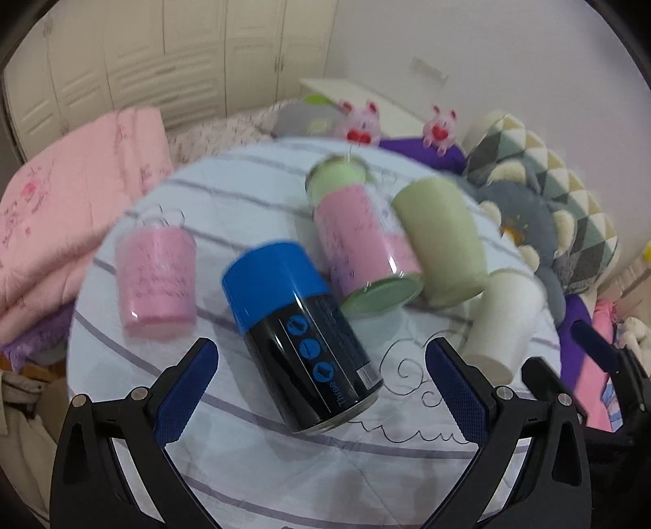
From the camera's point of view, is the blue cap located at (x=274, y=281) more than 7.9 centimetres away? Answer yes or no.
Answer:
yes
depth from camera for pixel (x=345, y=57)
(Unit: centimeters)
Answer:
approx. 129 centimetres
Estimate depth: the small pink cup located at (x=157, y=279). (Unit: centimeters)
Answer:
approx. 13 centimetres
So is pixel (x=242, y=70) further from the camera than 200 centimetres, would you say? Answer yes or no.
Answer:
no
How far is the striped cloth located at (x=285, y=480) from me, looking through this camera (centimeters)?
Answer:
approx. 12 centimetres
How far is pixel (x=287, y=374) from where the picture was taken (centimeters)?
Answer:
approx. 12 centimetres
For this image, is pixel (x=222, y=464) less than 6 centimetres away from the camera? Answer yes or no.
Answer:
no
